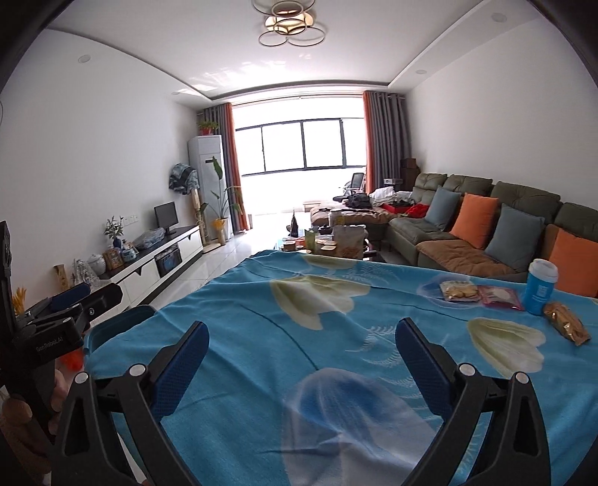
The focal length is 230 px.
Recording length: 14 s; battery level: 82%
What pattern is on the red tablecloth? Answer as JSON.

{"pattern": "flowers and leaves", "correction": "the tablecloth is blue, not red"}

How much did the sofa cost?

Can't tell from the photo.

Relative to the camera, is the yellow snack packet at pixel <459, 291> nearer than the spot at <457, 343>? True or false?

false

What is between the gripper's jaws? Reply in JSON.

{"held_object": null}

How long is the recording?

14 s

